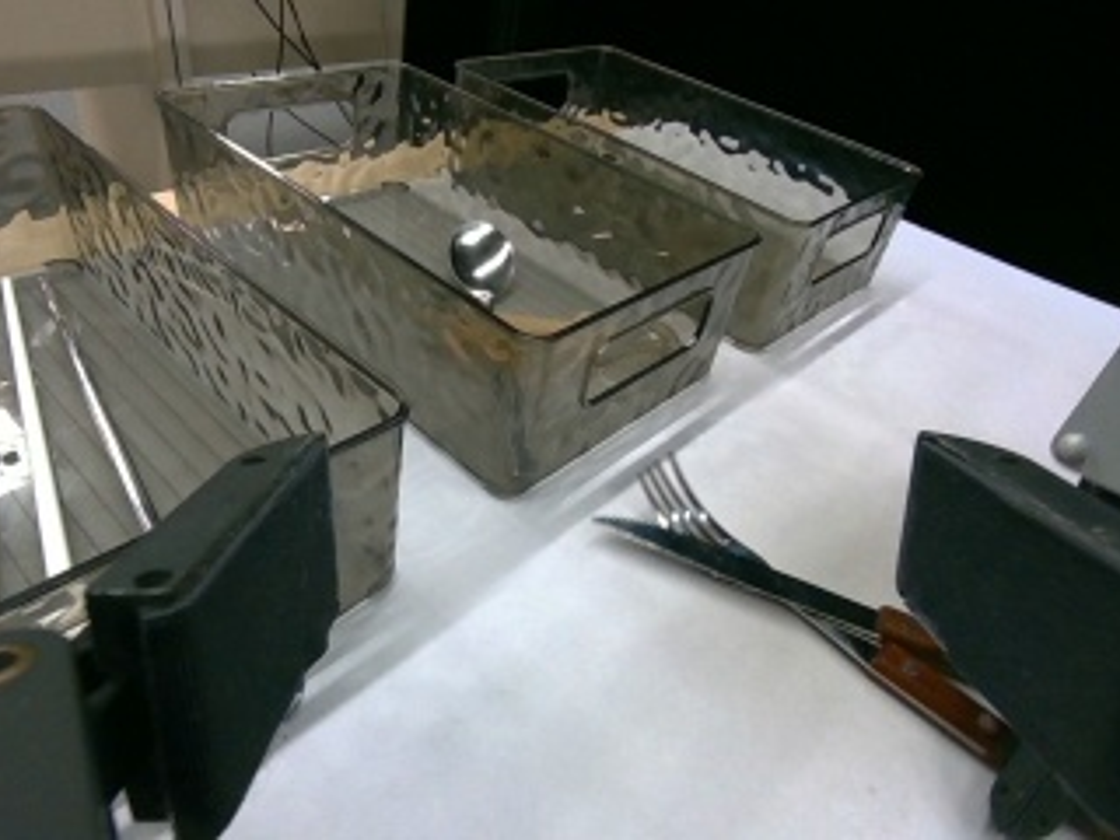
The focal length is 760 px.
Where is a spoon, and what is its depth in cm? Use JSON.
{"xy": [484, 257], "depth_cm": 39.8}
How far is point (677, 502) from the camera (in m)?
0.31
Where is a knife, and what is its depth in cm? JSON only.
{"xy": [726, 565], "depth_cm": 28.2}
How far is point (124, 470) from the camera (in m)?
0.27
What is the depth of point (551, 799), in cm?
21.0
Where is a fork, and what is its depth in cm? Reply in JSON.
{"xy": [677, 495], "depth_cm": 31.5}
